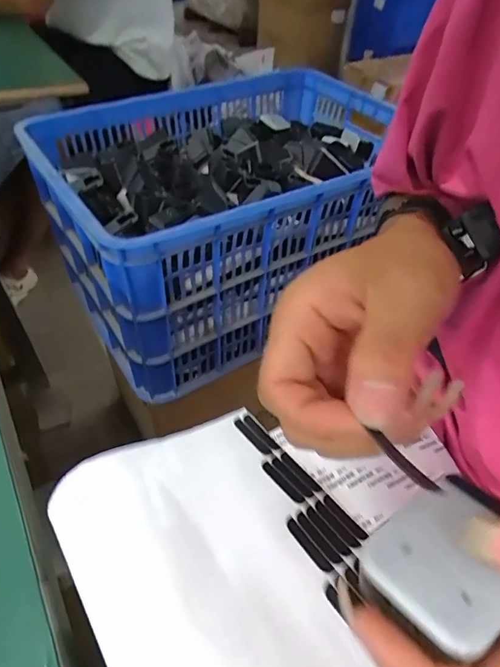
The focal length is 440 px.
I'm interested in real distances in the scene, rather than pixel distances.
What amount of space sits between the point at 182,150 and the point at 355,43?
7.331ft

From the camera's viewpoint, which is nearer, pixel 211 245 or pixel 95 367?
pixel 211 245

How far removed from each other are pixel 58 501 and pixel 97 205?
18.57 inches

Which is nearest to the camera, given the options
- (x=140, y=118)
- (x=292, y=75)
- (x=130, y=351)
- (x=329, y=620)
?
(x=329, y=620)

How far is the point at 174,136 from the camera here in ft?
2.675

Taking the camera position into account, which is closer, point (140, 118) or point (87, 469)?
point (87, 469)

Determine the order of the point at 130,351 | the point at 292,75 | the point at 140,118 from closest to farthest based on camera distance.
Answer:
the point at 130,351 < the point at 140,118 < the point at 292,75

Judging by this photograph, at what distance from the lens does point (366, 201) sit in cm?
66.7

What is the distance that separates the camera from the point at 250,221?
21.55 inches

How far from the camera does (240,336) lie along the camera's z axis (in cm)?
70.8

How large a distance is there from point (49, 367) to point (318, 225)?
2.633ft

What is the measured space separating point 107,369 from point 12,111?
64.6cm

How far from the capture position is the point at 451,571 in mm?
147

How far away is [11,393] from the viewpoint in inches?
41.66

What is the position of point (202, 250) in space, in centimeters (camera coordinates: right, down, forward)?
(-5.9, -10.2, 54.5)

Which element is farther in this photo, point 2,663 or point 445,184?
point 2,663

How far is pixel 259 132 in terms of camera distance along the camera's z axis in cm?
75.1

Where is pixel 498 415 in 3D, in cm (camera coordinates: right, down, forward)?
(17.5, 5.8, 31.1)

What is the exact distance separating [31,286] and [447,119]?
4.452ft

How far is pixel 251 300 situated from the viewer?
66.6cm

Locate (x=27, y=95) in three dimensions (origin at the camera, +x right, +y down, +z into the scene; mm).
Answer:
(-374, -398, 743)

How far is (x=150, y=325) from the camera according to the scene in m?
0.570

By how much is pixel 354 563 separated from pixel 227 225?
1.292ft
